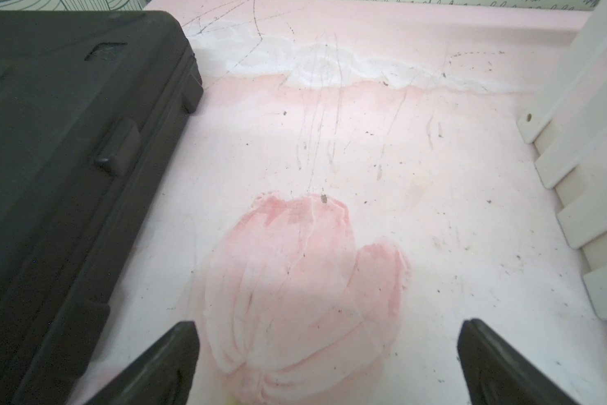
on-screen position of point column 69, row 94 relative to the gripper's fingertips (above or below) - above
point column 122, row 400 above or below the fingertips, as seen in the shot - below
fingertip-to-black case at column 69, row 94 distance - 173 mm
